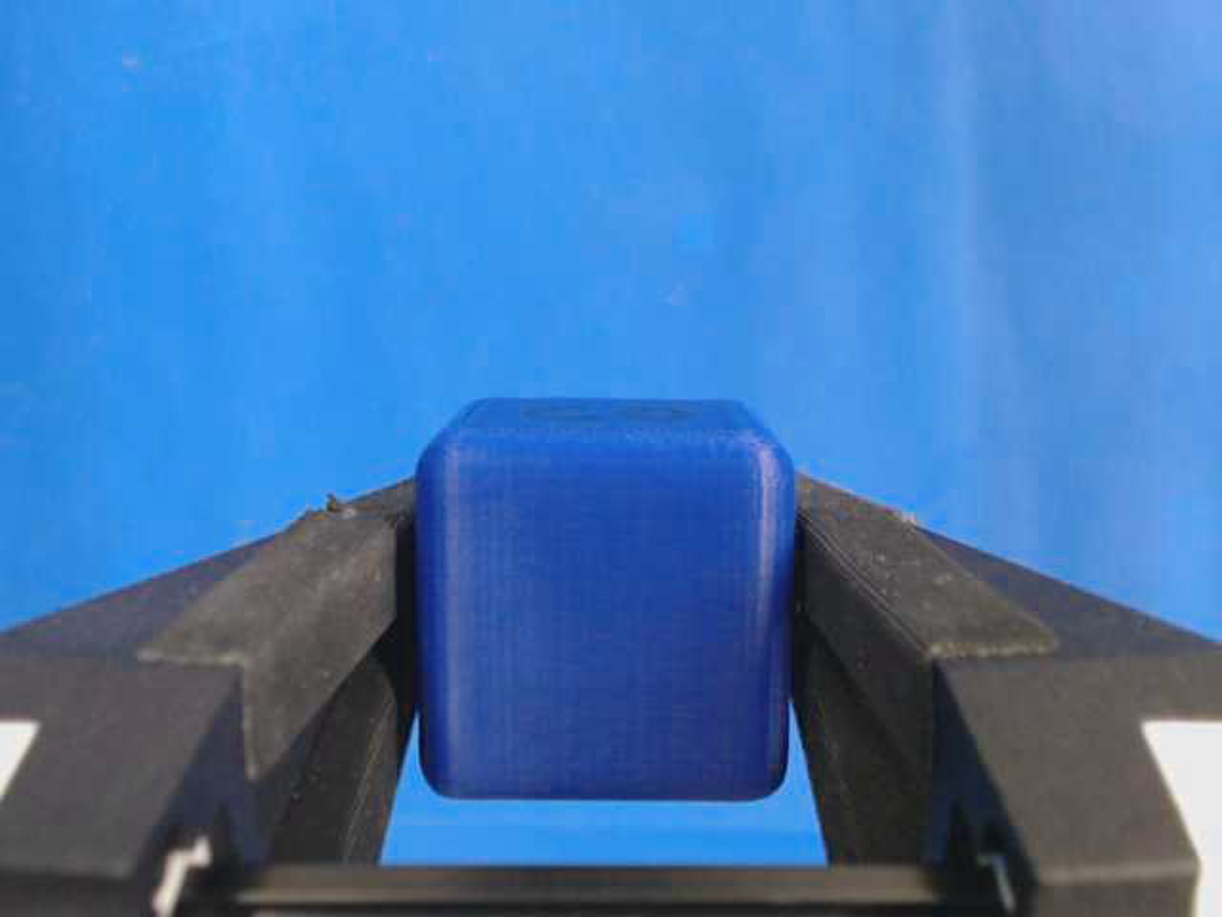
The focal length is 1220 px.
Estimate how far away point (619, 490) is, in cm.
13.2
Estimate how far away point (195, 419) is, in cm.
37.1
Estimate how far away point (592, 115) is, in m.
0.36
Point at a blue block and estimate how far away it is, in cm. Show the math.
Location: (602, 598)
Endpoints: (415, 600), (791, 600)
Apparent size = 791 − 415 = 376 px
Real size ≈ 4.1 cm
Depth = focal length × real size / apparent size = 1220 × 4.1 / 376 = 13.3 cm
